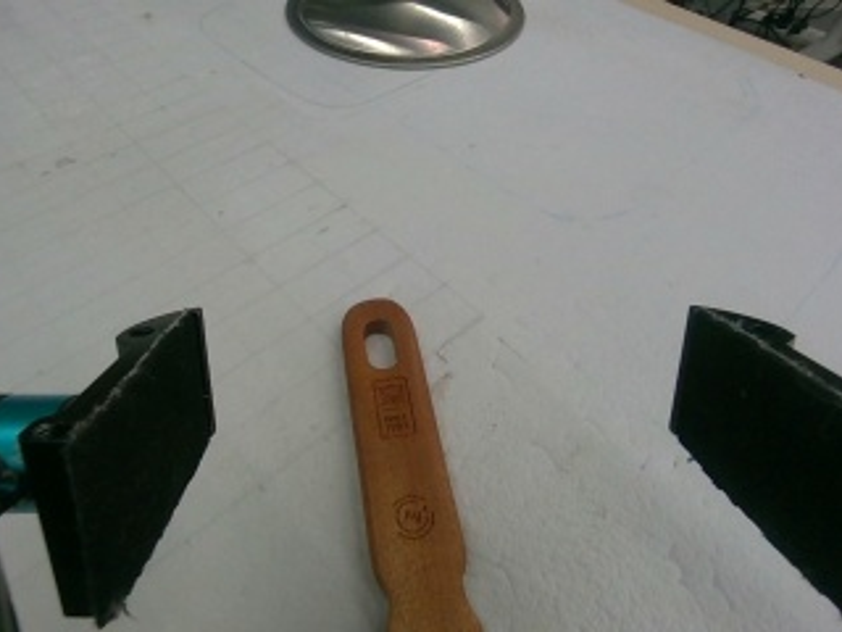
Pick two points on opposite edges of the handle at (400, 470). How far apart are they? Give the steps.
Physical span ≈ 2.3 cm
Edge pixels: (360, 478), (443, 462)
Span in the image = √((443 − 360)² + (478 − 462)²) = 85 px
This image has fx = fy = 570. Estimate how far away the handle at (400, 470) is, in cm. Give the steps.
Distance = focal length × physical span / span in the image = 570 × 2.3 / 85 = 15.4 cm
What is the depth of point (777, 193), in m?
0.251
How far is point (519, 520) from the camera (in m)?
0.159
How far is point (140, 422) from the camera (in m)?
0.072
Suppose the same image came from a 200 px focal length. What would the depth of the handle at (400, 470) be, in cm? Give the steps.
Distance = focal length × physical span / span in the image = 200 × 2.3 / 85 = 5.4 cm
